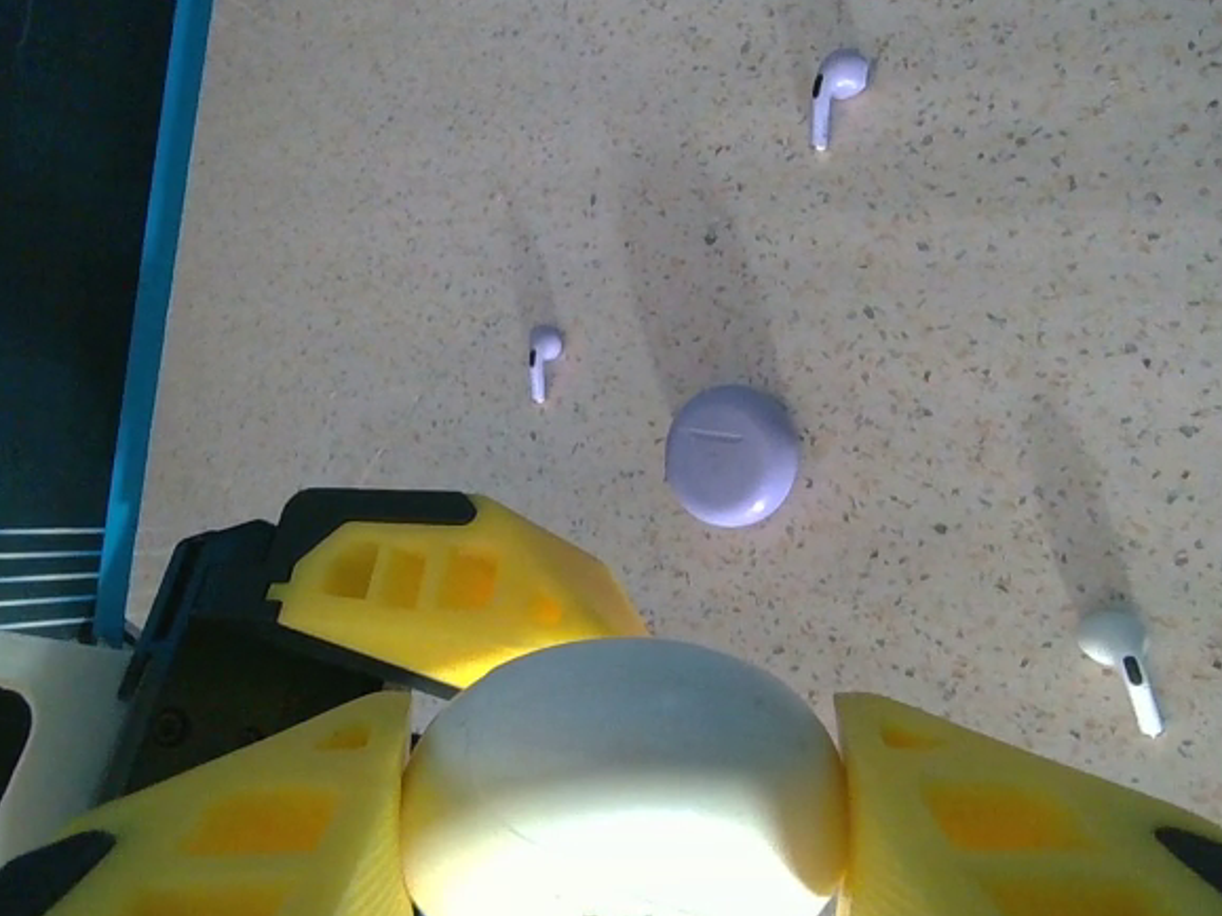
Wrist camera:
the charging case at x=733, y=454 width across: 5 centimetres.
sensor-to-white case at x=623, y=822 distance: 7 centimetres.
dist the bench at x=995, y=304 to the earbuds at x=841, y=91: 9 centimetres.
